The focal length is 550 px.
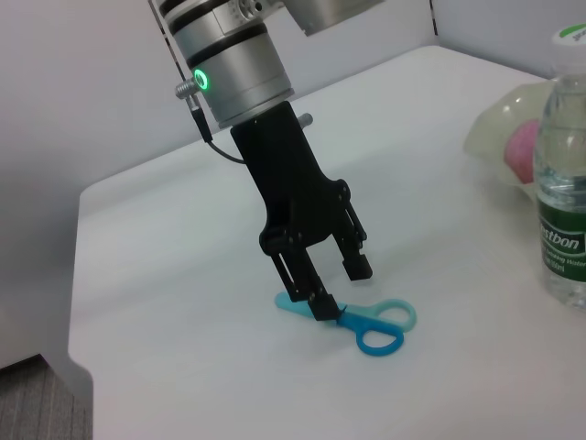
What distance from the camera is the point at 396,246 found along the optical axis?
0.484m

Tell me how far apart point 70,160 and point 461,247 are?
1.881 ft

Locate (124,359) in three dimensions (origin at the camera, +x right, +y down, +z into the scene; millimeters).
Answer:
(-145, 115, 466)

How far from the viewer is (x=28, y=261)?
83.8 centimetres

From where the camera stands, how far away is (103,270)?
601 millimetres

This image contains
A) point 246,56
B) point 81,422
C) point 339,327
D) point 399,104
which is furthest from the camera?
point 81,422

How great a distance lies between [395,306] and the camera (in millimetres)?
422

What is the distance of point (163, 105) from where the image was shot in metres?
0.800

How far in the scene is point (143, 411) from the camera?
41.1 cm

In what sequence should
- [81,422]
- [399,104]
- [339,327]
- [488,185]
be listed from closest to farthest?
[339,327], [488,185], [399,104], [81,422]

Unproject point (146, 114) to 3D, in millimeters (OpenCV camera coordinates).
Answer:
(-219, -153, 797)

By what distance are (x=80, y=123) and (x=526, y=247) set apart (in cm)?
60.3

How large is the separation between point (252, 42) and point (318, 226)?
0.130 metres

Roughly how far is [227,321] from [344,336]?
10.9 centimetres

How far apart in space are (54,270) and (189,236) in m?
0.365

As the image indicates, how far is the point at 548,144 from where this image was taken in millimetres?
321

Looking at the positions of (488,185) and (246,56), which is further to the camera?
(488,185)

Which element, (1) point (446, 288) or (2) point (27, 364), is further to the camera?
(2) point (27, 364)

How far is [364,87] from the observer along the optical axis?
2.705ft

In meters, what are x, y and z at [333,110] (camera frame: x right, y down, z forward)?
(0.049, -0.157, 0.785)

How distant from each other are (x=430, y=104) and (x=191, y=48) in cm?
42.7

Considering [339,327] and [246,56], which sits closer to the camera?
[246,56]

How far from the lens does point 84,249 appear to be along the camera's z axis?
656 mm
